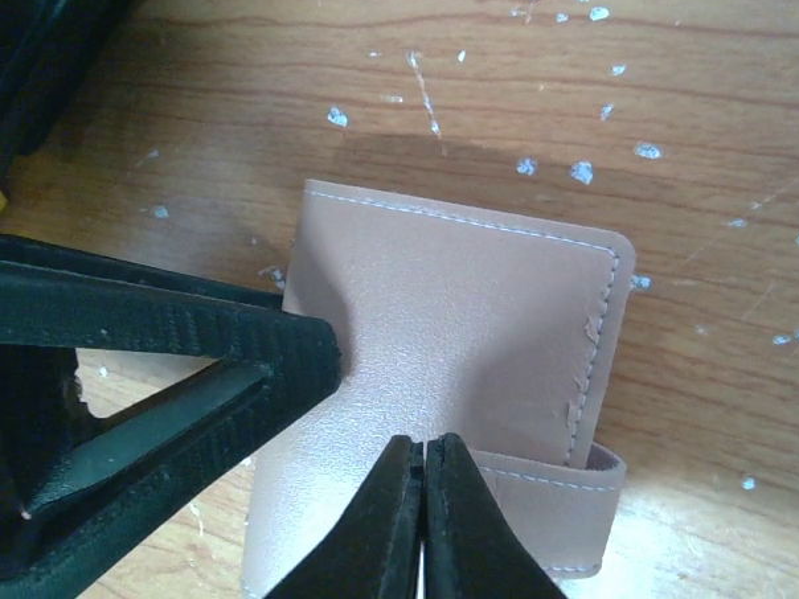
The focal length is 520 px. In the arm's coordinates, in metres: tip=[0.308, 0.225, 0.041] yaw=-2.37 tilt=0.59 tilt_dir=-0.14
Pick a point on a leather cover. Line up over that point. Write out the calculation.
Leather cover: pixel (474, 318)
Where the gripper would land: (453, 435)
Error right in the picture: about 0.004 m
Error up in the picture: about 0.024 m
Picture right, in the arm's axes = (cos(yaw), sin(yaw)) = (cos(-2.37), sin(-2.37)) = (-0.717, -0.697)
Picture up, in the arm's axes = (-sin(yaw), cos(yaw)) = (0.697, -0.717)
Move = error right * picture right + error up * picture up = 0.004 * (-0.717, -0.697) + 0.024 * (0.697, -0.717) = (0.014, -0.020) m
Goal = tip + move = (0.308, 0.225) + (0.014, -0.020) = (0.322, 0.205) m
Length of the move = sqrt(0.014^2 + (-0.020)^2) = 0.024 m
Lined up before moving (within 0.02 m)? 0.024 >= 0.02, so no
